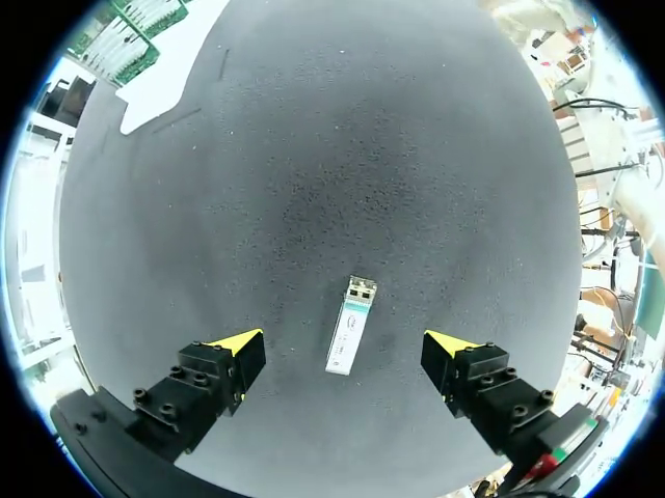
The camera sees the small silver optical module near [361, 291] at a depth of 10 centimeters.
